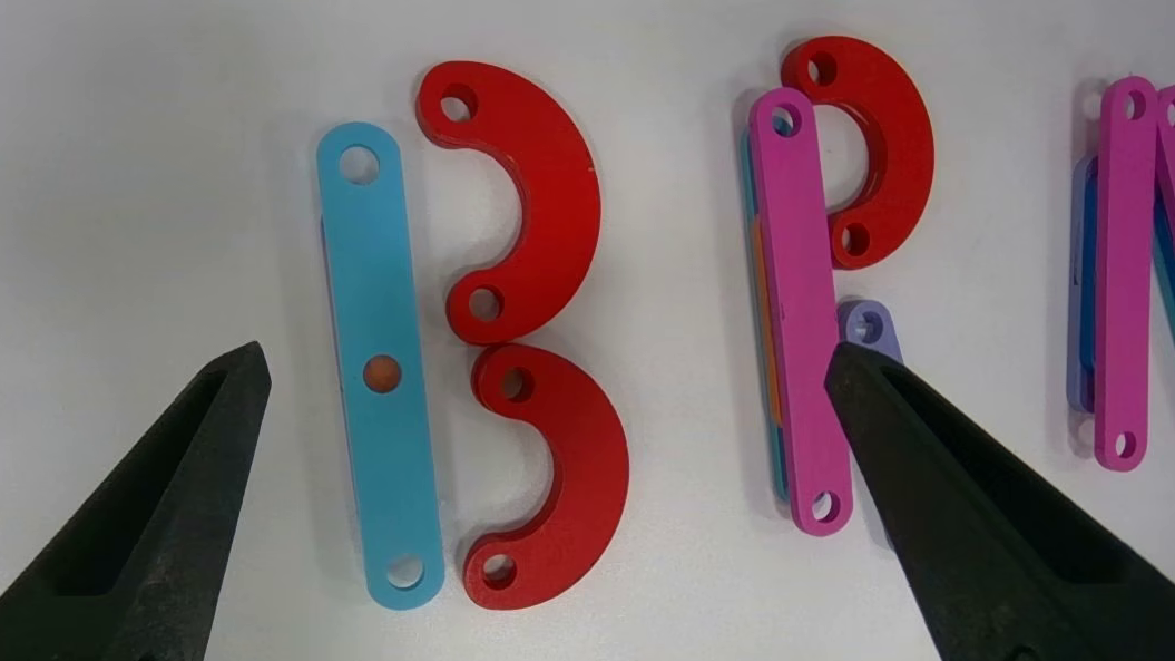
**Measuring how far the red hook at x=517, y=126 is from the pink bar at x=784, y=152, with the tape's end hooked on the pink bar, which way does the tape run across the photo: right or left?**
left

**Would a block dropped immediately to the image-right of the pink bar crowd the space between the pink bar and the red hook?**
no

